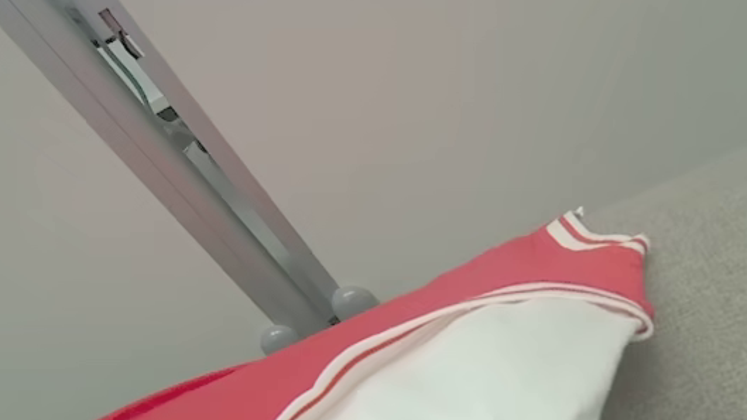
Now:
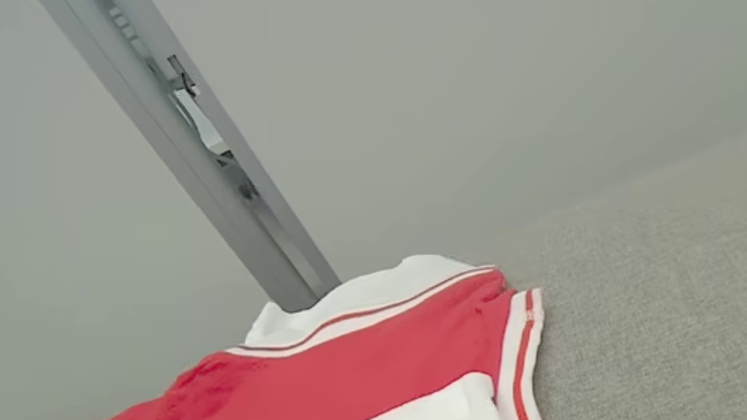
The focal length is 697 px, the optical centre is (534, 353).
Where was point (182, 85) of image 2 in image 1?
[117, 40]
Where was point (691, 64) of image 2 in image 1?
[744, 7]
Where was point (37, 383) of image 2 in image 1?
out of view
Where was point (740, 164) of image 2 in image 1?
out of view
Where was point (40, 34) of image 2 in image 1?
out of view
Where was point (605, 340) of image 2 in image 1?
out of view
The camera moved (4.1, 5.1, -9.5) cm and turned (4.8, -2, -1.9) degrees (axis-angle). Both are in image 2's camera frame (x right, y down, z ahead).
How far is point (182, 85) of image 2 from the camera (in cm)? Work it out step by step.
Match in image 1: (117, 40)
Lens distortion: too large to triangulate
Estimated depth: about 61.3 cm
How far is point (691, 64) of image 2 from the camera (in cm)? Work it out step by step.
Match in image 1: (744, 7)
Lens distortion: small
Corrected for the turn = (744, 7) rotated by (-4.8, 2, 1.9) degrees = (773, 81)
Parallax in x = 773 - 691 = 82 px
Pixels from centre = 773 - 534 = 239 px
Depth = (focal length * move right - pixels from centre * move ahead) / parallax = (697 * 4.1 - 239 * (-9.5)) / 82 = (2857.7 - (-2270.5)) / 82 = 5128.2 / 82 = 62.5 cm
